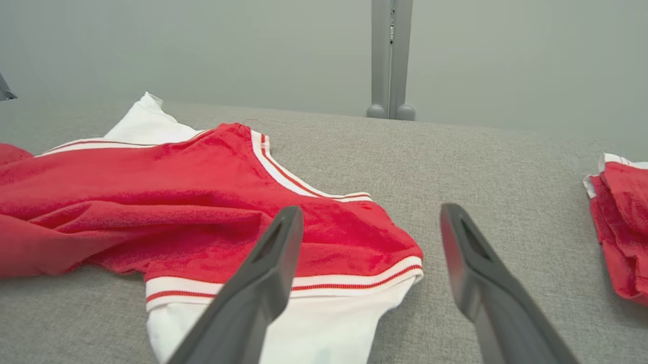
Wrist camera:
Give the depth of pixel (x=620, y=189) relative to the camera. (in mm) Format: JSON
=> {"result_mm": 214}
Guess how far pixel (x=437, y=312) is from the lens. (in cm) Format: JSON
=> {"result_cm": 19.3}
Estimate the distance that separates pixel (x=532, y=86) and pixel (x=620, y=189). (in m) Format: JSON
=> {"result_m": 0.460}
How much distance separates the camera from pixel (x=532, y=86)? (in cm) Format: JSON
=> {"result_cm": 59.8}
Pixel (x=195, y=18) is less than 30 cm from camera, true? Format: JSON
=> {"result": false}
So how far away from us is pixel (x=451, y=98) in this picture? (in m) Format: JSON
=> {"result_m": 0.657}
